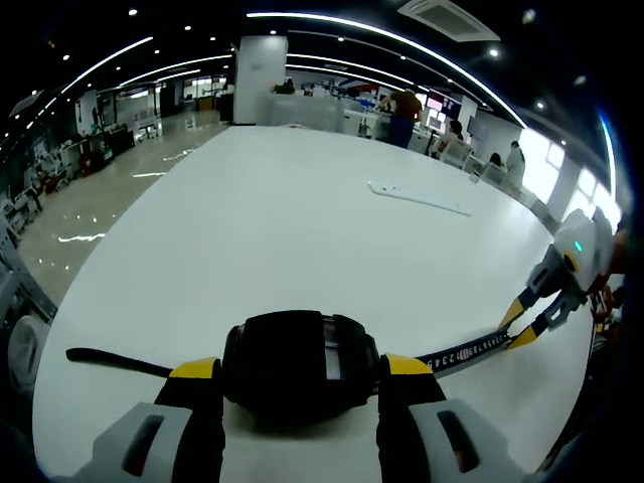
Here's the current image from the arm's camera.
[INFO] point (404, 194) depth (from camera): 0.418 meters
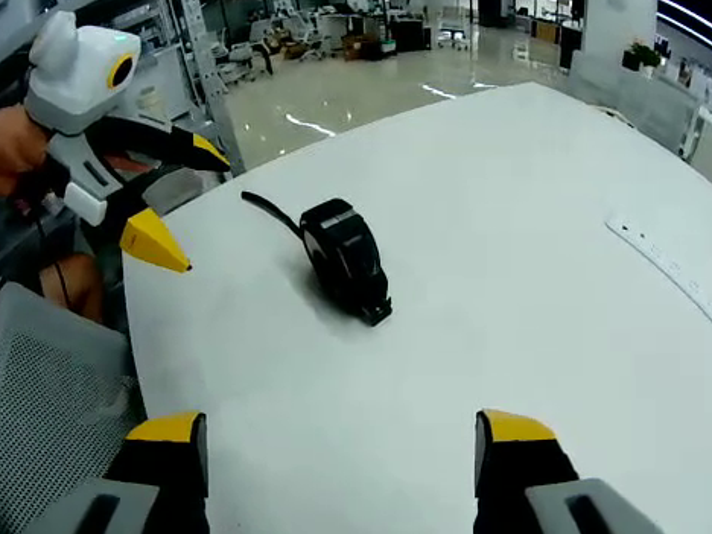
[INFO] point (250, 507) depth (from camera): 0.180 meters
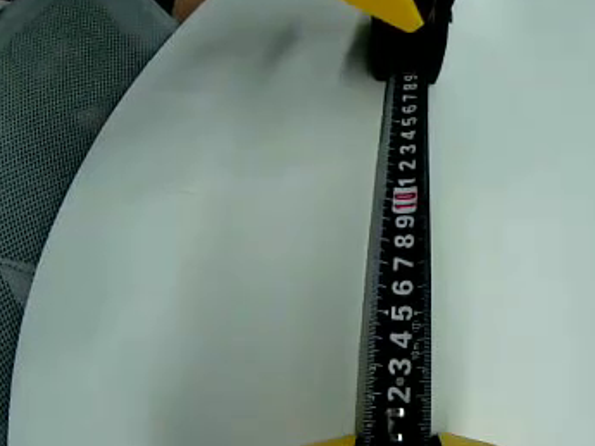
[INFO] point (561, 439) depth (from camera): 0.093 meters
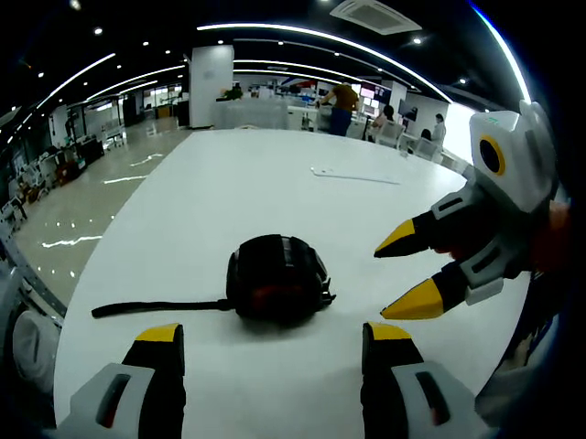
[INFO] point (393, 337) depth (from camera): 0.079 meters
